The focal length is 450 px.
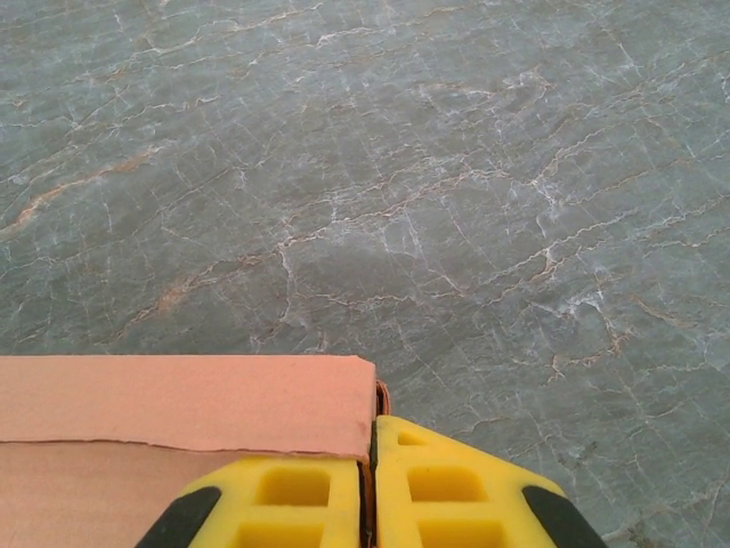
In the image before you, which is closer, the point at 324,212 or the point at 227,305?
the point at 227,305

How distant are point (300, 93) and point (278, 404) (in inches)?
9.78

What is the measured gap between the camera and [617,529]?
0.176 metres

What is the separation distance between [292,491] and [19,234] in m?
0.268

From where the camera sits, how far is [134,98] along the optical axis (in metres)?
0.298

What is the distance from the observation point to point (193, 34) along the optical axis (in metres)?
0.325

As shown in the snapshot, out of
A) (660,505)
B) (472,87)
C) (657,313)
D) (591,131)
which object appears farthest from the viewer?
(472,87)

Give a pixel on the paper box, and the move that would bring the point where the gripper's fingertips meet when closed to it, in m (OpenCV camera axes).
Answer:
(183, 405), offset (-0.040, -0.006, 0.001)

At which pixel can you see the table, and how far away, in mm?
(399, 171), 259 mm

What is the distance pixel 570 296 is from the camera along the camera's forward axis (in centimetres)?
22.0

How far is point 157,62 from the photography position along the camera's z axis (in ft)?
1.028

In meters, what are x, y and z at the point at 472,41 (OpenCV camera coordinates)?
(0.071, -0.158, 0.306)

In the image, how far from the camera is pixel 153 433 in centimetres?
8.8

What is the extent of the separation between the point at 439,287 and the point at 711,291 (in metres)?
0.133

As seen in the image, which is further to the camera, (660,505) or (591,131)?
(591,131)

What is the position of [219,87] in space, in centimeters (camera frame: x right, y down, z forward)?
(-10.1, -12.3, 29.9)

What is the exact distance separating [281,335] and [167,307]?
6.3cm

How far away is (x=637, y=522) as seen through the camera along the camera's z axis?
0.176 meters

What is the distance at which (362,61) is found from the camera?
303 millimetres
